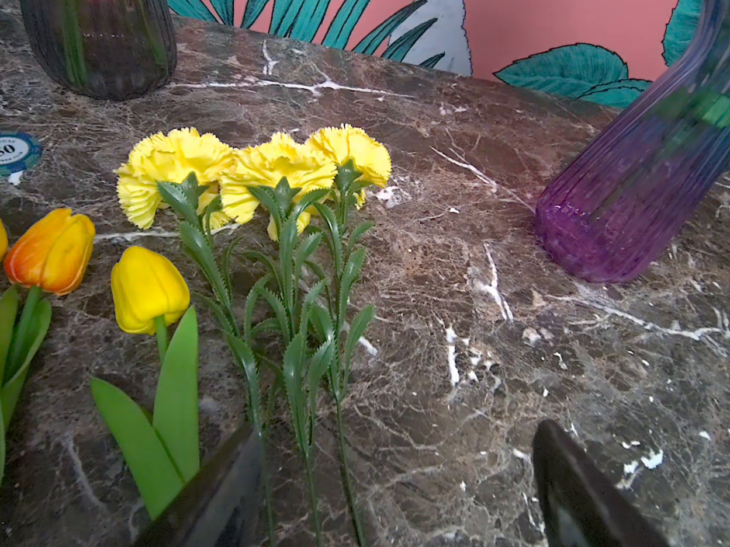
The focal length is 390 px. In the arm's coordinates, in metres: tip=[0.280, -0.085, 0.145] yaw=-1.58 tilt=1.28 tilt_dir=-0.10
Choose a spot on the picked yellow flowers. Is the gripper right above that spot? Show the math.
Picked yellow flowers: pixel (263, 170)
Spot straight below the gripper: (312, 541)
Error right in the image ≈ -0.065 m
Error up in the image ≈ 0.168 m
Image right, in the arm's axes = (cos(yaw), sin(yaw)) = (cos(-1.58), sin(-1.58)) = (-0.009, -1.000)
Image up, in the arm's axes = (-sin(yaw), cos(yaw)) = (1.000, -0.009)
Move = error right × image right + error up × image up = -0.065 × (-0.009, -1.000) + 0.168 × (1.000, -0.009) = (0.169, 0.063) m
Target = tip + move = (0.280, -0.085) + (0.169, 0.063) = (0.449, -0.022) m
Length of the move = √(0.169² + 0.063²) = 0.180 m
Lined up (within 0.02 m)? 0.180 ≥ 0.02, so no
